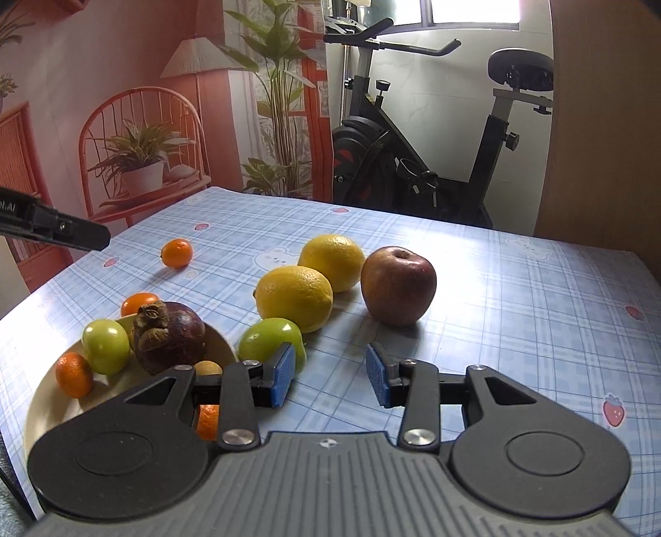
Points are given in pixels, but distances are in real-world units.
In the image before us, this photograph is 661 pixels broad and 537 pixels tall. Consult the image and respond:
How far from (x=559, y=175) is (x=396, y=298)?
0.42 meters

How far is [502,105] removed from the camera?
25.81 inches

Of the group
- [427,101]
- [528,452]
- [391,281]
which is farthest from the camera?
[427,101]

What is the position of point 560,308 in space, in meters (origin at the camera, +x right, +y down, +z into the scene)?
(0.235, 0.034, 0.240)

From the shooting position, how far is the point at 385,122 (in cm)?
102.1

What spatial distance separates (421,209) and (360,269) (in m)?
0.86

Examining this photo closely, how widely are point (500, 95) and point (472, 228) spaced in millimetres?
555

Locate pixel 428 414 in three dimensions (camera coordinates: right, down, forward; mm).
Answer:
(25, 33, 65)

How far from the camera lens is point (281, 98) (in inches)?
37.38

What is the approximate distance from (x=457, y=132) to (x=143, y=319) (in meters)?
1.26

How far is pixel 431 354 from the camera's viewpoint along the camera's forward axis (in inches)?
8.71

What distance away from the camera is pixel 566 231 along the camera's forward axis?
0.41 metres

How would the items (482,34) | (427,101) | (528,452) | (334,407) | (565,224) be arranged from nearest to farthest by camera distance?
(528,452), (334,407), (565,224), (482,34), (427,101)

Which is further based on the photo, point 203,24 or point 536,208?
point 536,208

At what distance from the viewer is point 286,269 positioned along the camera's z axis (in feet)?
0.79

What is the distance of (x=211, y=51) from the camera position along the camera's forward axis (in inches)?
28.87

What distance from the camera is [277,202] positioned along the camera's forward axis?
1.750 ft

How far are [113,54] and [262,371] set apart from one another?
991 millimetres

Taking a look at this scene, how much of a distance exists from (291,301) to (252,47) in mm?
980

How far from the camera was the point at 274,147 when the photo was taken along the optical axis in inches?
40.21

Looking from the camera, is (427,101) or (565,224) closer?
(565,224)

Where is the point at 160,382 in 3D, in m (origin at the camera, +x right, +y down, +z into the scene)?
(-0.047, 0.031, 0.076)

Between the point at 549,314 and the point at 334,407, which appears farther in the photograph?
the point at 549,314
